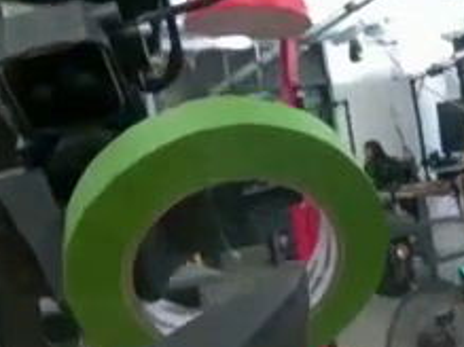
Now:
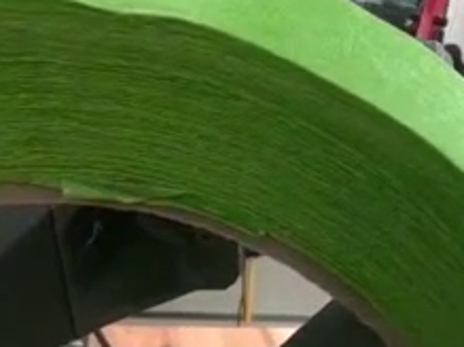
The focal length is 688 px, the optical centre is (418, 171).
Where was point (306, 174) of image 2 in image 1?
moved
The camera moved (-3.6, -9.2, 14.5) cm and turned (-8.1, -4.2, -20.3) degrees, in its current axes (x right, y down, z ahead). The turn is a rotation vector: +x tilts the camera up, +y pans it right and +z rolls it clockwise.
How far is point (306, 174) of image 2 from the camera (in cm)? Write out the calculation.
In image 1: it moved, so can't triangulate
Estimated depth ≈ 7.0 cm
